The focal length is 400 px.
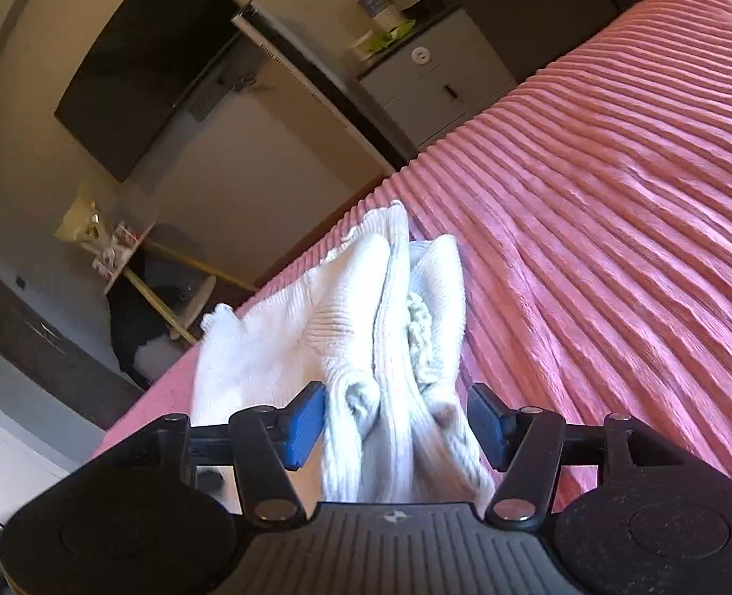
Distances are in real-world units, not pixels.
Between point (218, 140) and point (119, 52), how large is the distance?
0.67 meters

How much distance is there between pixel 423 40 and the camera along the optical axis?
1.09 m

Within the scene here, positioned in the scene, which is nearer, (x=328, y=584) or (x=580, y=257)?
(x=328, y=584)

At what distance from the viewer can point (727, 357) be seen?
11.8 cm

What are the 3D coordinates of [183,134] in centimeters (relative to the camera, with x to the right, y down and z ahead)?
(-85.9, -75.0, 167.2)

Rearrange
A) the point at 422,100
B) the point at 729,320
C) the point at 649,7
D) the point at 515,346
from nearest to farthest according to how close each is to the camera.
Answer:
1. the point at 729,320
2. the point at 515,346
3. the point at 649,7
4. the point at 422,100

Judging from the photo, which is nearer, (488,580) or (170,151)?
(488,580)

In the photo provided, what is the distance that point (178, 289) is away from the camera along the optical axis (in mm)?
2017

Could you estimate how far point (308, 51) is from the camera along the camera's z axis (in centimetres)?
126.5

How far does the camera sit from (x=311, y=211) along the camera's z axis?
1.97 m

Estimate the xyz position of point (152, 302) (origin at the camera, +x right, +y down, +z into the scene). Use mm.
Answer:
(-960, 22, 1674)

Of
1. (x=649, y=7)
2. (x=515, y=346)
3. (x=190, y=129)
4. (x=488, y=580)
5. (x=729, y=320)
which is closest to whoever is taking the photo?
(x=488, y=580)

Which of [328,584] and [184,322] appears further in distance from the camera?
[184,322]

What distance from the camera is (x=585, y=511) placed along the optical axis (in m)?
0.05

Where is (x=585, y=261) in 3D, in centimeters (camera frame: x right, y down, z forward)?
(12.2, -2.0, 20.7)

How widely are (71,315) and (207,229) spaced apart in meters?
1.23

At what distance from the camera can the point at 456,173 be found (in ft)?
1.17

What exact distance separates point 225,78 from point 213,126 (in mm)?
232

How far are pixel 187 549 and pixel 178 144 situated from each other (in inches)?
79.13

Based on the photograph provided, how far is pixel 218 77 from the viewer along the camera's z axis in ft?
5.01

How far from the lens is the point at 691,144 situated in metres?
0.18

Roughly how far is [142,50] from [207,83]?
14.07 inches

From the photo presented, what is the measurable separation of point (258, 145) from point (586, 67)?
166.3cm
